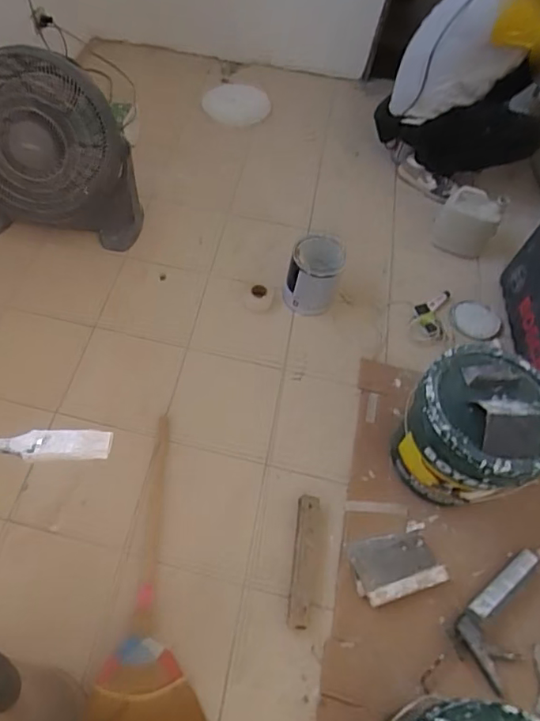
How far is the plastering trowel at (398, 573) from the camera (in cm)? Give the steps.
Edge pixels: (358, 595), (443, 564)
Physical size ≈ 22.3 cm
Size in pixels = √((443 − 358)² + (595 − 564)²) = 90 px
Focal length ≈ 520 px
Distance from the camera = focal length × physical size / size in pixels = 520 × 22.3 / 90 = 128.8 cm
